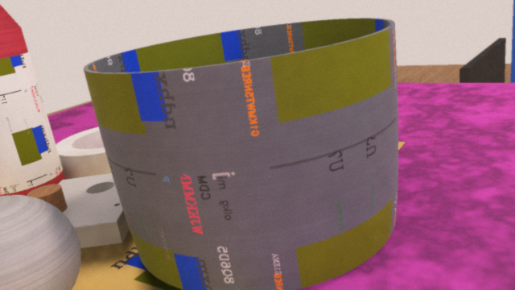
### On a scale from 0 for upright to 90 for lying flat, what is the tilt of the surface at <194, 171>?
1°

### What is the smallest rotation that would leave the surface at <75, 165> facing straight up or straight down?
90°

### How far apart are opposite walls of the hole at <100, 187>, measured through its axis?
0.02 metres

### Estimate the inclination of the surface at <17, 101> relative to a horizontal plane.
90°

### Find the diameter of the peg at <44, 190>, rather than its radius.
0.02 metres

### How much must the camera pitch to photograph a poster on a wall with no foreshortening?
18°

